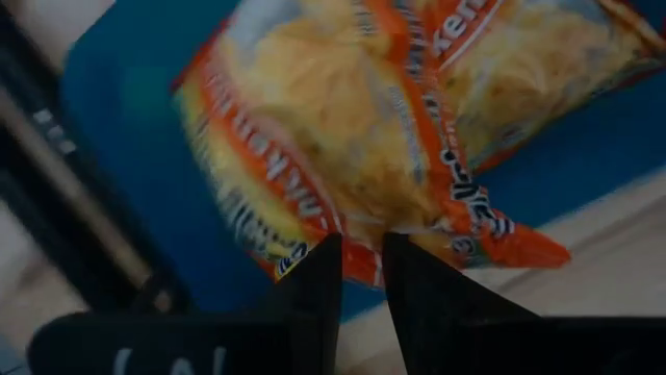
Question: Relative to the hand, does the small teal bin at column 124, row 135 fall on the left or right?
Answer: Left.

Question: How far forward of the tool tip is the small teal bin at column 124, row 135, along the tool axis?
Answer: ~97 mm.

